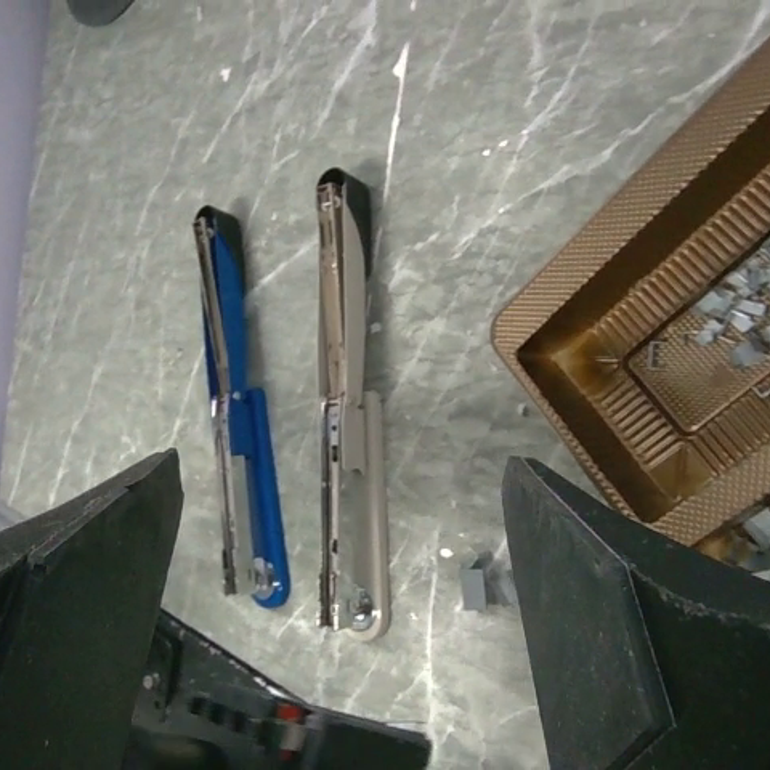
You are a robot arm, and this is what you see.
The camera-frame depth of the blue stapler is 19.1 inches.
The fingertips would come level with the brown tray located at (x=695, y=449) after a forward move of 3.8 inches.
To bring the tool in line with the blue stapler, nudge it left.
